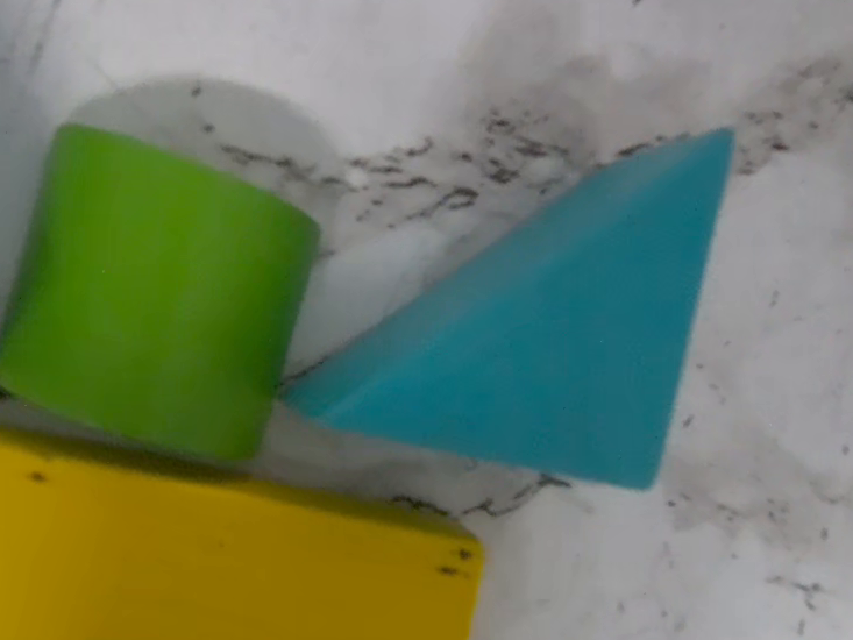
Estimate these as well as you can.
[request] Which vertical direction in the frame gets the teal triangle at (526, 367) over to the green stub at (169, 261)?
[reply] up
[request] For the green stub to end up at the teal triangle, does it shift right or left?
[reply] right
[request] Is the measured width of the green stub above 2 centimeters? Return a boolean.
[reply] true
